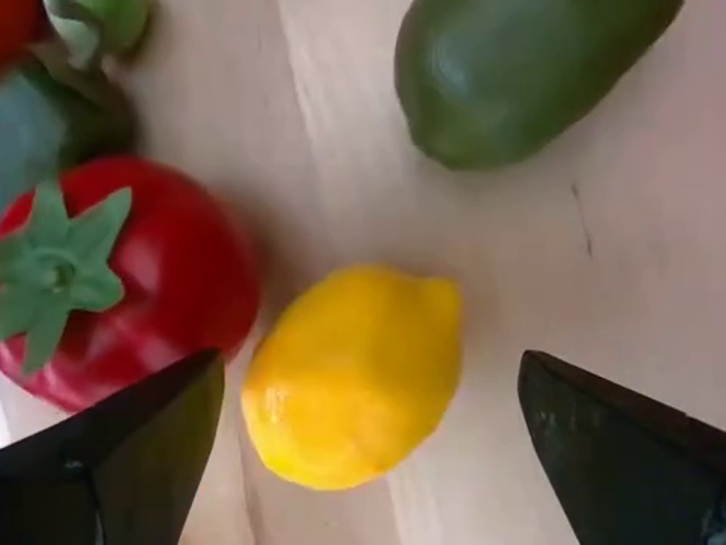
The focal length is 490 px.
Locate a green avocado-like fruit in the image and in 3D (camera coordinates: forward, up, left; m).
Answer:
(524,68), at (0.106, 0.043, -0.034)

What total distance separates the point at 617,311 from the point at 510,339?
3.2 centimetres

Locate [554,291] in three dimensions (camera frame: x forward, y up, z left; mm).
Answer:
(152, -6, -57)

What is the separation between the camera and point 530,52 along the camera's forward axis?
105 millimetres

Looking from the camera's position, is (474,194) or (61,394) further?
(474,194)

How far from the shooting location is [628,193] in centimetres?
14.7

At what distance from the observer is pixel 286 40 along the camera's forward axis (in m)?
0.156

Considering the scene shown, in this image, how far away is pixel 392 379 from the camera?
115mm

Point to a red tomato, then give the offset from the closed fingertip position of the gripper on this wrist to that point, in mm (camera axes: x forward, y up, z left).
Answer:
(114, 280), offset (-3, 18, 59)

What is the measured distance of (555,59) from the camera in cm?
10.5

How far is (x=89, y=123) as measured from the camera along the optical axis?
140mm

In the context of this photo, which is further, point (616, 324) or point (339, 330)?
point (616, 324)

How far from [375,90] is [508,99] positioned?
0.057 meters

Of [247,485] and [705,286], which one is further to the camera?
[247,485]

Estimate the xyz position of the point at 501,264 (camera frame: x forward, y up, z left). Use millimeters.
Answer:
(153, 2, -42)

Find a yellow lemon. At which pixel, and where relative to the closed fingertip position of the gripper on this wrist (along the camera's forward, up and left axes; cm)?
[353,376], offset (0.3, -0.4, 0.5)

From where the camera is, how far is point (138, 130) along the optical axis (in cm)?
16.4

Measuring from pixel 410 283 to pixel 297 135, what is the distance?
0.065 meters

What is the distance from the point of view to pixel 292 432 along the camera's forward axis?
0.374 feet

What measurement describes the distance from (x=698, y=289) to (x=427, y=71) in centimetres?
10.2
